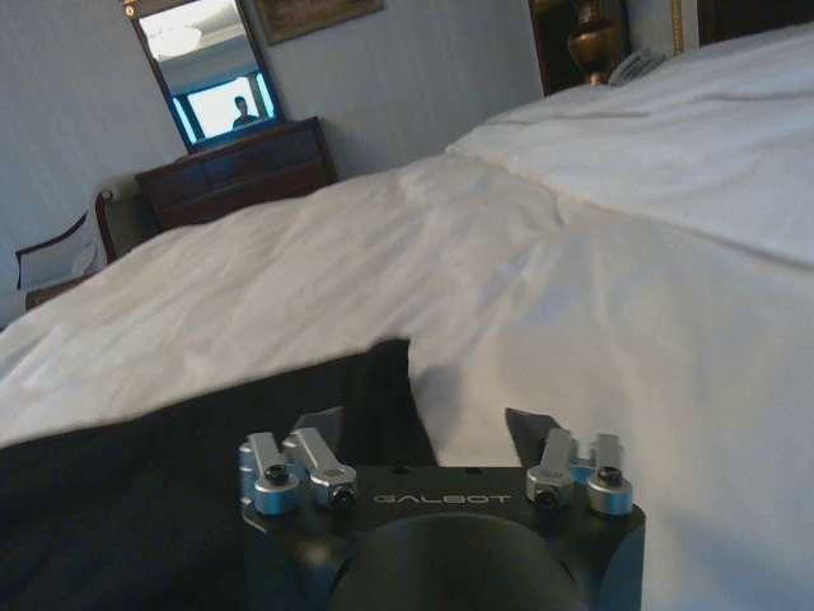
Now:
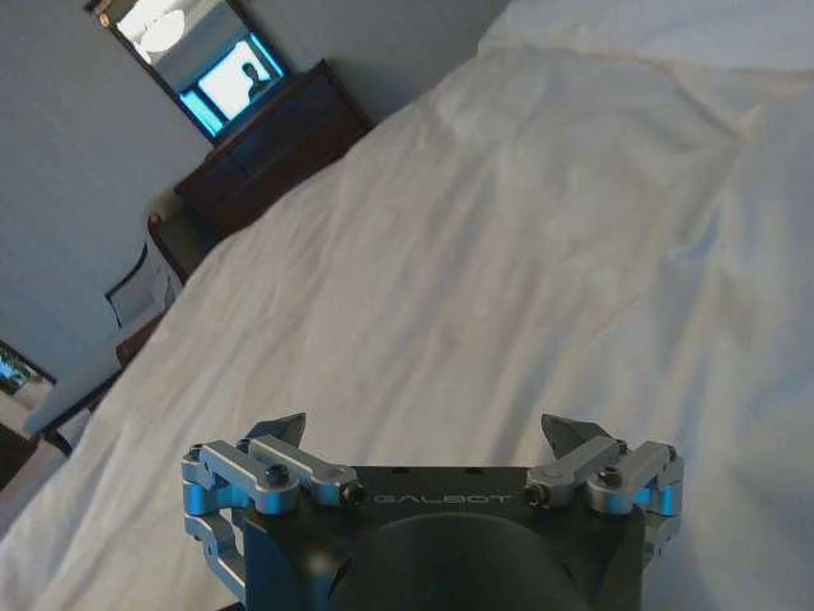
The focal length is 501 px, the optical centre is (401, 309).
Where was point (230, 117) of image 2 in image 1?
[208, 136]
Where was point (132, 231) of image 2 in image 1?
[76, 200]
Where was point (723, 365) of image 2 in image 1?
[504, 317]
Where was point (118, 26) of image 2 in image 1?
[140, 20]
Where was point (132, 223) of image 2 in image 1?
[79, 193]
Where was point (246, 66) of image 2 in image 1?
[238, 99]
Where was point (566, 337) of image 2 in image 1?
[432, 305]
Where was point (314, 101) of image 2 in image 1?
[296, 147]
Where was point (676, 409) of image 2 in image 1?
[475, 333]
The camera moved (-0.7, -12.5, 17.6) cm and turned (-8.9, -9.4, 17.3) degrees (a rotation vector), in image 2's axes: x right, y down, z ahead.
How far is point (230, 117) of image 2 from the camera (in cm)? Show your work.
Same point in image 1: (208, 136)
Lens distortion: small
Without the rotation = (208, 136) rotated by (8.9, 9.4, -17.3) degrees = (235, 112)
Disparity in x = 235 - 230 = 5 px, too small to triangulate
Depth ≈ 318.0 cm
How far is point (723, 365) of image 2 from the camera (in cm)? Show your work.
Same point in image 1: (504, 317)
Lens distortion: small
Without the rotation = (504, 317) rotated by (8.9, 9.4, -17.3) degrees = (580, 192)
Disparity in y = 192 - 365 = -173 px
Pixels from centre = 192 - 309 = -117 px
Depth = (focal length * move down - pixels from centre * move ahead) / disparity = (501 * (-12.5) - (-117) * 17.6) / (-173) = (-6262.5 - (-2059.2)) / (-173) = -4203.3 / (-173) = 24.3 cm
